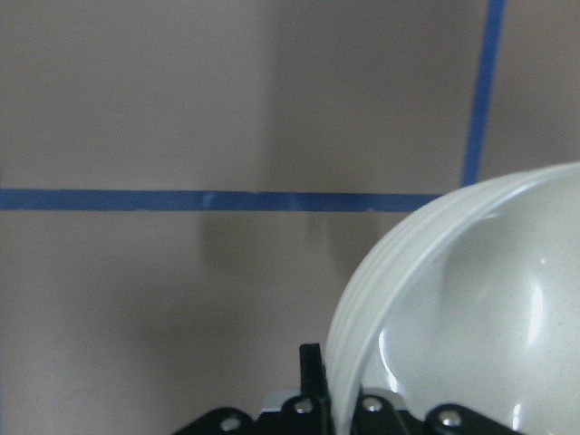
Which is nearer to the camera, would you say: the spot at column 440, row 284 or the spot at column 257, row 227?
The spot at column 440, row 284
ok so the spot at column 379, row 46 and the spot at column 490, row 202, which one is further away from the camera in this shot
The spot at column 379, row 46
